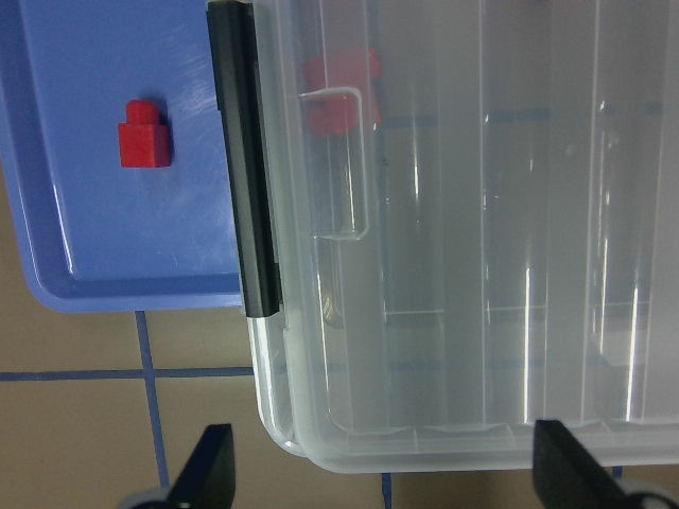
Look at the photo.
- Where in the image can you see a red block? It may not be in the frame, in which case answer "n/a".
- (143, 134)
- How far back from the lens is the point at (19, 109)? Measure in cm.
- Roughly 43.2 cm
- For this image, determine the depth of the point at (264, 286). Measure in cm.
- Roughly 29.4 cm
